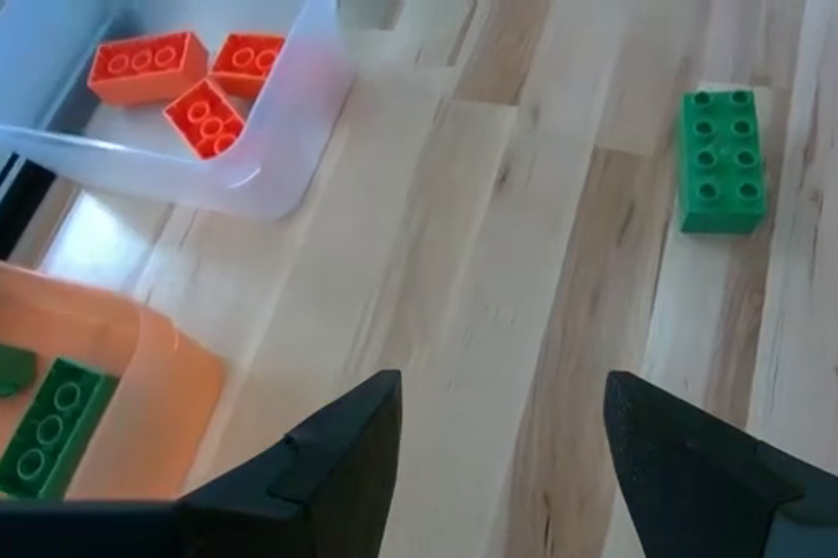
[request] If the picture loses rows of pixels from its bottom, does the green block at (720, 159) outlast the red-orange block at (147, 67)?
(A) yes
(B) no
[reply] B
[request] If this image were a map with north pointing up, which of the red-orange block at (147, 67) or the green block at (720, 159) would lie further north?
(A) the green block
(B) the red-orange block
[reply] B
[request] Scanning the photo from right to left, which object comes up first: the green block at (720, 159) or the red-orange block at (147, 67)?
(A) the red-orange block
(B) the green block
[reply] B
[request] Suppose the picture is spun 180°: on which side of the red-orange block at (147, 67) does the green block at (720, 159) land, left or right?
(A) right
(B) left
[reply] B
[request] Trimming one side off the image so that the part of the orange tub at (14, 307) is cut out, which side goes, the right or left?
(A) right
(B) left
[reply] B
